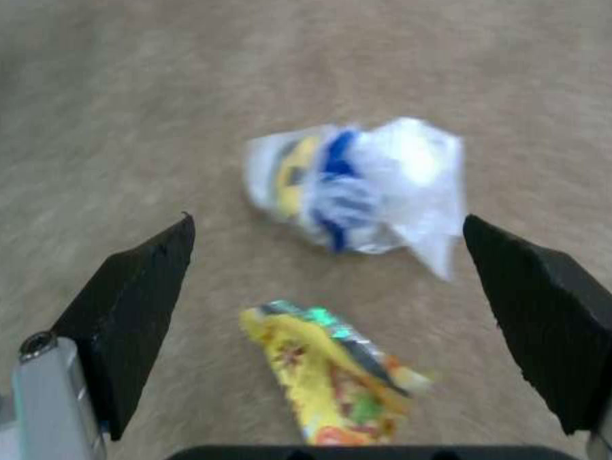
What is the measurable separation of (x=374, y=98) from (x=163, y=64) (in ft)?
0.764

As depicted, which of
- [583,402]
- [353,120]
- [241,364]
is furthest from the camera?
[353,120]

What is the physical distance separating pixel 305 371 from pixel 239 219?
115mm

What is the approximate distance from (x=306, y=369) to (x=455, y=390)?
101mm

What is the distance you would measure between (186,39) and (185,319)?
0.852 feet

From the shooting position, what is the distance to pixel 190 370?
0.233m

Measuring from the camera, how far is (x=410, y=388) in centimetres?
21.9

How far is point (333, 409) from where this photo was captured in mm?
208

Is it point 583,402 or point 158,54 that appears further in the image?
point 158,54

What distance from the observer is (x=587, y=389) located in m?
0.073

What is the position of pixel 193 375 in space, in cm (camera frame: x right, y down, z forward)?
(-7.9, 7.6, 23.1)

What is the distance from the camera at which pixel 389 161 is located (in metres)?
0.232

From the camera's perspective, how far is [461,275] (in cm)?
25.2

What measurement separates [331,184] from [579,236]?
0.205 metres

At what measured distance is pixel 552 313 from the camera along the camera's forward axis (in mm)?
83

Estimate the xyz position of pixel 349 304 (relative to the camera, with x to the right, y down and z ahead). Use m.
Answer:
(0.032, 0.042, 0.246)

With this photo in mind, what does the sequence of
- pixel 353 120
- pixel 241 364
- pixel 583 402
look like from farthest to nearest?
pixel 353 120, pixel 241 364, pixel 583 402

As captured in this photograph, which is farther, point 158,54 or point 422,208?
point 158,54

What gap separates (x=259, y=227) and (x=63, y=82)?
0.274m

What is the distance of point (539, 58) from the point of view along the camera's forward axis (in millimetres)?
346

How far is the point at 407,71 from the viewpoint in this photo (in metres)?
0.346

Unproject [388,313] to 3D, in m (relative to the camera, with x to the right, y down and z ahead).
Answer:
(0.060, 0.046, 0.242)

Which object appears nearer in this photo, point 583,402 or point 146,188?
point 583,402
